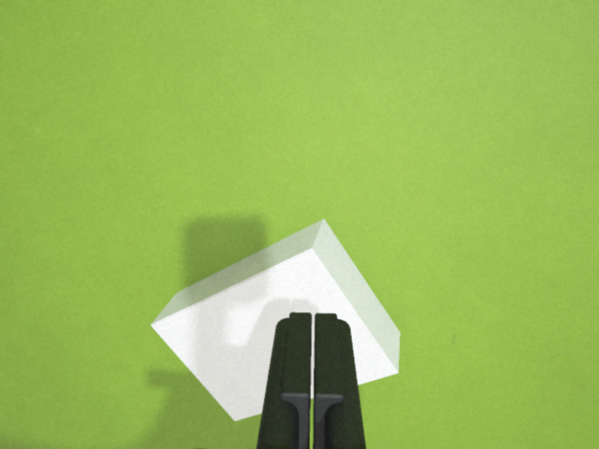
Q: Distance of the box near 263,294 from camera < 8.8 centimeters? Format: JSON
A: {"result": false}
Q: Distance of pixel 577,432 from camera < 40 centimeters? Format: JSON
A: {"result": true}
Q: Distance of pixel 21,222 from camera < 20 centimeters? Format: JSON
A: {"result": false}
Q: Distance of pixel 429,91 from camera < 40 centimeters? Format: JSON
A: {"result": true}
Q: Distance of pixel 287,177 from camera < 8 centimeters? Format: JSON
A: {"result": false}
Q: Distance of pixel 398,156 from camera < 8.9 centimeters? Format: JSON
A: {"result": false}
